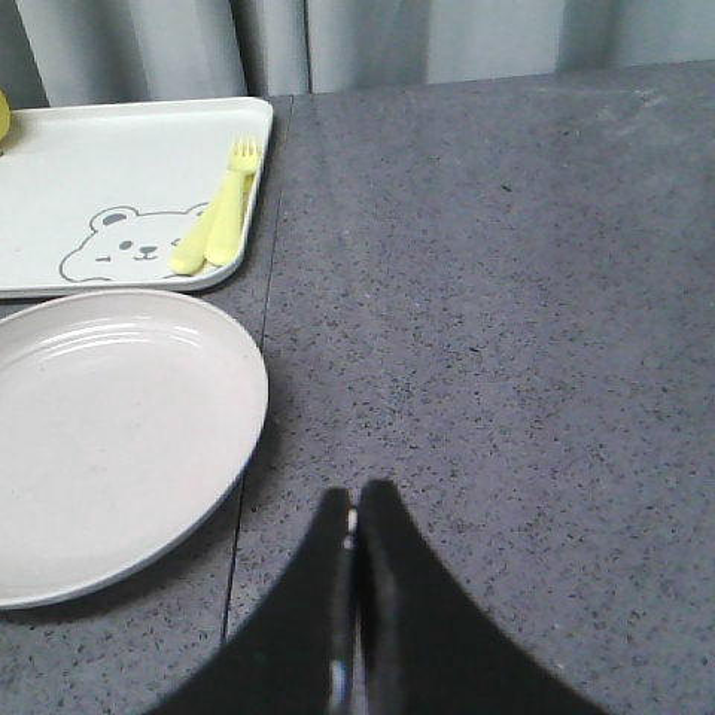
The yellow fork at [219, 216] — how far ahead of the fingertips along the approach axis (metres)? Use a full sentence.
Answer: To be level with the yellow fork at [219, 216], the gripper must still advance 0.415 m.
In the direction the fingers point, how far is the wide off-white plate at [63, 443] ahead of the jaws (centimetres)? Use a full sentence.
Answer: The axial distance from the jaws to the wide off-white plate at [63, 443] is 24.1 cm.
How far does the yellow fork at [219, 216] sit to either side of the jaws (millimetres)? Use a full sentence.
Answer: To line the gripper up with the yellow fork at [219, 216], it needs to move 100 mm left.
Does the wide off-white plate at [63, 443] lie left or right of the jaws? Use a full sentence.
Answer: To bring the tool in line with the wide off-white plate at [63, 443], nudge it left.
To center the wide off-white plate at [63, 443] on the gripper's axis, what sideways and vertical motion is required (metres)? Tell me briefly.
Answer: Go 0.155 m left and 0.114 m down.
